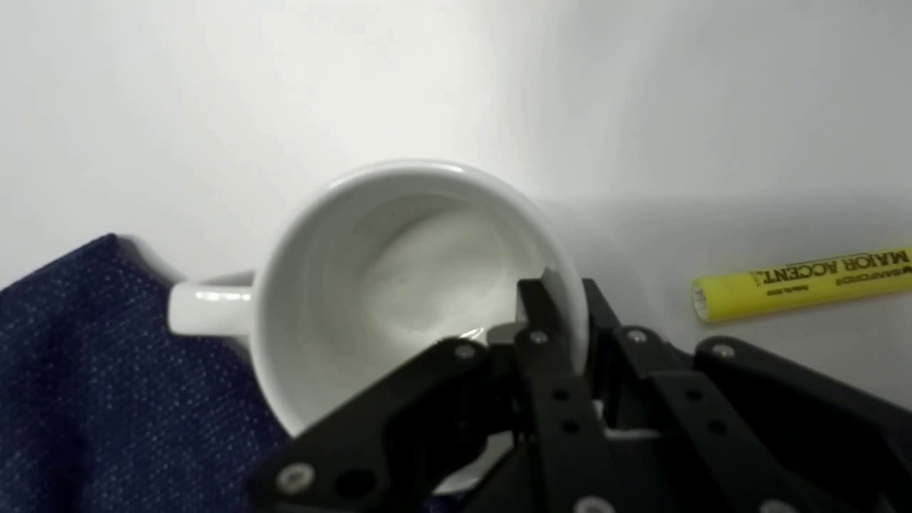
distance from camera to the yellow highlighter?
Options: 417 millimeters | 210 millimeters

210 millimeters

